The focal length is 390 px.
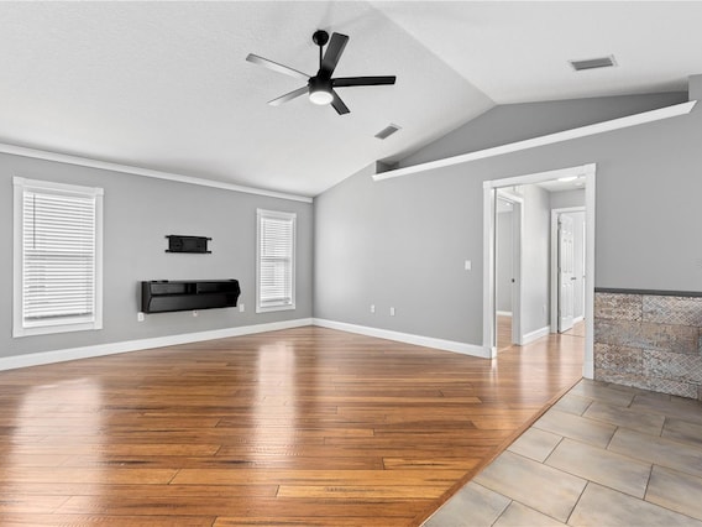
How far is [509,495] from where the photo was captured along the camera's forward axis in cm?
201

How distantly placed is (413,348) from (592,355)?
7.12 feet

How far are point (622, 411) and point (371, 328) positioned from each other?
12.0 feet

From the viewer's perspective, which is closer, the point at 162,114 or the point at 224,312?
the point at 162,114

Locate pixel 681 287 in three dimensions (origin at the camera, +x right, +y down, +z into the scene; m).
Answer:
(3.01, 0.22, 3.58)

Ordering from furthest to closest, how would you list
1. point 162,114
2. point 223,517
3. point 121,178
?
point 121,178 → point 162,114 → point 223,517

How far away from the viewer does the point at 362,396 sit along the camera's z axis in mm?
3473

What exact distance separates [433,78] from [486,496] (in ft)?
12.5

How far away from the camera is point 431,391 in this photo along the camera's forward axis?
11.9 feet

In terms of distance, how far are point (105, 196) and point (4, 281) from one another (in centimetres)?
145

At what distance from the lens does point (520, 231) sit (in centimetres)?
580

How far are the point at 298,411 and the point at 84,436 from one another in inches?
58.4

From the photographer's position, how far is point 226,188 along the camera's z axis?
20.2 ft

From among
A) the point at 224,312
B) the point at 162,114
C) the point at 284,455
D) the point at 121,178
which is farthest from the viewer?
the point at 224,312

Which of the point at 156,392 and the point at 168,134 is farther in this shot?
the point at 168,134

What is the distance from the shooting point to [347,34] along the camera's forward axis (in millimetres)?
3289

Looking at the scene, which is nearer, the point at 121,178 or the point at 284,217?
the point at 121,178

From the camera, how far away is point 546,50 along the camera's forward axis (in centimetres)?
337

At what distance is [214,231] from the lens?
6.03 metres

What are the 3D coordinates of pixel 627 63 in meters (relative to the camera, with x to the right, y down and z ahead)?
(2.41, -1.74, 3.42)

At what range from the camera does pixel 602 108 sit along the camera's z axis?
4252 millimetres

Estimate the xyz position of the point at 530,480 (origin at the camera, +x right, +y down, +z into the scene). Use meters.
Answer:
(0.99, 1.19, 2.15)

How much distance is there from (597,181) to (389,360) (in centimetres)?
299
